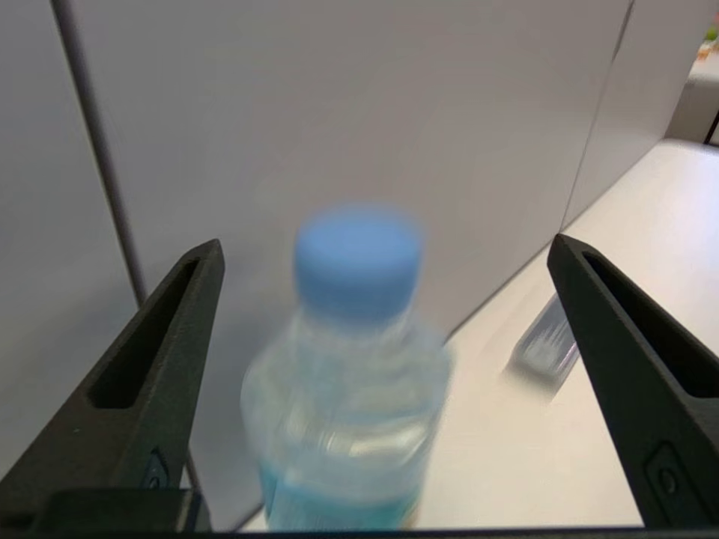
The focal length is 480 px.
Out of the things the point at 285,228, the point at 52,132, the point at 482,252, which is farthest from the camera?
the point at 482,252

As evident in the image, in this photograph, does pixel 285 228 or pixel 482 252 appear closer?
pixel 285 228

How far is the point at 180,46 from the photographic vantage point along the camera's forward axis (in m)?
0.114

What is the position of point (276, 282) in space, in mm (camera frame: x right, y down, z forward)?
(-31, 5, 180)

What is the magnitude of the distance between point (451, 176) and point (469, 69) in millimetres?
53

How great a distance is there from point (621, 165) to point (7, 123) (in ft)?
2.020

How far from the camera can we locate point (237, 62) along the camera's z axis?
12.8 cm

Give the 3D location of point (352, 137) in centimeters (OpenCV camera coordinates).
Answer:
(-0.3, -4.9, 17.8)

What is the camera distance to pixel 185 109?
122 millimetres

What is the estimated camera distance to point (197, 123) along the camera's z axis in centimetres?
12.7

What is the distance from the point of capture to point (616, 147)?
51.1 cm

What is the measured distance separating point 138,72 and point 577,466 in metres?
0.294

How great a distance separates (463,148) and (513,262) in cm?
18.5

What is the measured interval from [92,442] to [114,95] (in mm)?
77

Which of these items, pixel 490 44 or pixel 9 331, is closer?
pixel 9 331

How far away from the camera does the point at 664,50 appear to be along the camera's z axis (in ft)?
1.622

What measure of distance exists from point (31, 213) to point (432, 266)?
213 millimetres

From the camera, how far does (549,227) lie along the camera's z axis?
44.2cm

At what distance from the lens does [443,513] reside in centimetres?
25.5

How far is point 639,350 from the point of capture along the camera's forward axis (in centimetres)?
8.6

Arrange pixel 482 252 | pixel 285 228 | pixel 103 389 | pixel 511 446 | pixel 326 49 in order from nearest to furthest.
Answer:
pixel 103 389 → pixel 326 49 → pixel 285 228 → pixel 511 446 → pixel 482 252

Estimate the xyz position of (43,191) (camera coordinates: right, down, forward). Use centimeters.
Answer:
(-6.9, -1.7, 10.4)
